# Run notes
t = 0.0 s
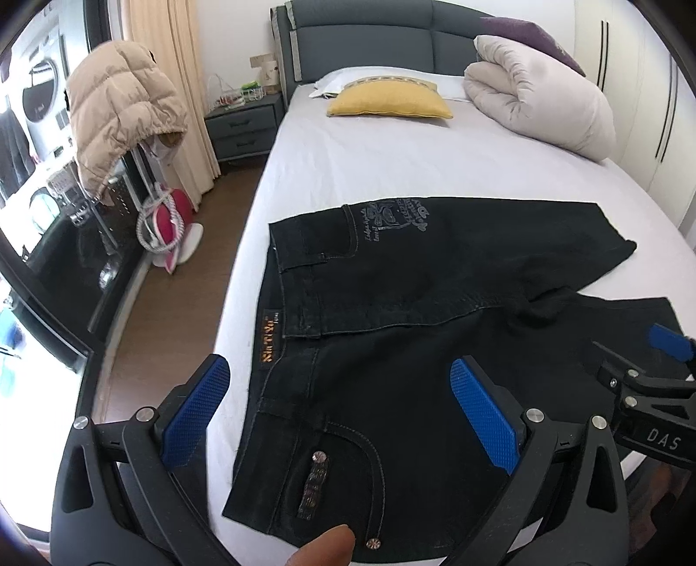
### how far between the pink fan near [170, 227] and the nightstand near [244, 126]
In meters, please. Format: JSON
{"estimate_m": 0.958}

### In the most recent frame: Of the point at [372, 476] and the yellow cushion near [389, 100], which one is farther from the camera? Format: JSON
{"estimate": "yellow cushion near [389, 100]"}

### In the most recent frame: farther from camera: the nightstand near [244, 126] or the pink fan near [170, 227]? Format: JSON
{"estimate": "nightstand"}

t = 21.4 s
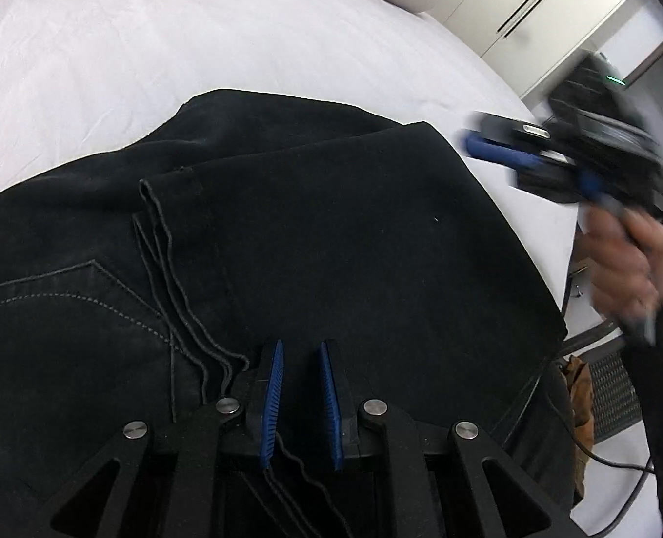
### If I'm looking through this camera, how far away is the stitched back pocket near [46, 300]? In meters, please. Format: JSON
{"estimate_m": 0.084}

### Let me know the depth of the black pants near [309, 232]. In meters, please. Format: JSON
{"estimate_m": 0.150}

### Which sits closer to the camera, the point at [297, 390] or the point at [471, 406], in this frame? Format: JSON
{"estimate": "point at [297, 390]"}

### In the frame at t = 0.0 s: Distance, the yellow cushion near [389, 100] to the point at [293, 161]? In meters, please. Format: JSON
{"estimate_m": 0.488}

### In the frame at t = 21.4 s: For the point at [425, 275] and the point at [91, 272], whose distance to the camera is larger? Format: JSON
{"estimate": "point at [425, 275]"}

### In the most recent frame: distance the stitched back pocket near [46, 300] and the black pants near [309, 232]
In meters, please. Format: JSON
{"estimate_m": 0.130}

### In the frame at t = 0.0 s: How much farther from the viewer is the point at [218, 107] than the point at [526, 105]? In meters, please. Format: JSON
{"estimate_m": 0.811}

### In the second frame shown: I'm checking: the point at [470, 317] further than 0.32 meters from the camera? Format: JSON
{"estimate": false}

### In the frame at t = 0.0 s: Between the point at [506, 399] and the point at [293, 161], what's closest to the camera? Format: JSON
{"estimate": "point at [506, 399]"}

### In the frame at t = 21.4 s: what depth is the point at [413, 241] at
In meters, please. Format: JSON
{"estimate_m": 0.183}

